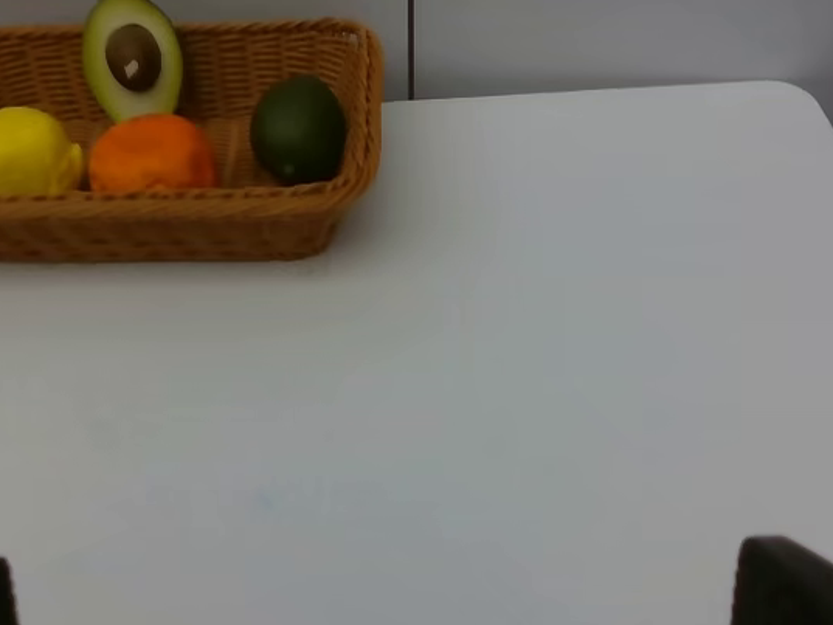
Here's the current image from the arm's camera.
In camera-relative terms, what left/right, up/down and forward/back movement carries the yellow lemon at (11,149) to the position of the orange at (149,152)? 7.9 cm to the right; 0.3 cm down; 0.6 cm back.
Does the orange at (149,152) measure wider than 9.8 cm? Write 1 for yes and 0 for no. 0
